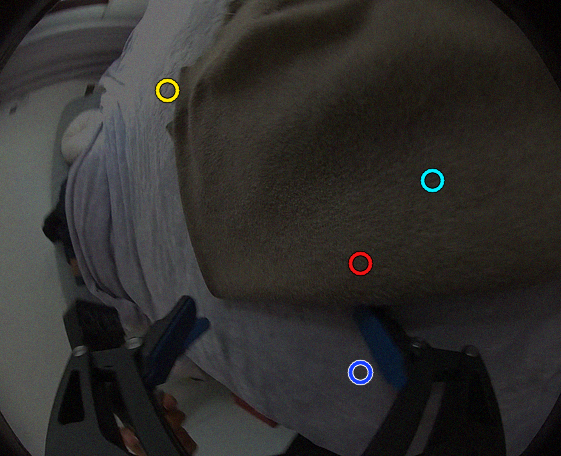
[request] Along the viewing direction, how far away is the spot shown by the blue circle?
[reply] Approximately 10.1 centimetres.
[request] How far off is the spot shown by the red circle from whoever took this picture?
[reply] 8.2 centimetres or so.
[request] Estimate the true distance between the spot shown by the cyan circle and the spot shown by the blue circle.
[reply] Estimated: 10.5 centimetres.
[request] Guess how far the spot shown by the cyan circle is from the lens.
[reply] Somewhere near 5.7 centimetres.
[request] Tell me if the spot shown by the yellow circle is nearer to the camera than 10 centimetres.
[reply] No
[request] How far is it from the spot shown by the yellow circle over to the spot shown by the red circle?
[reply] Approximately 35.8 centimetres.
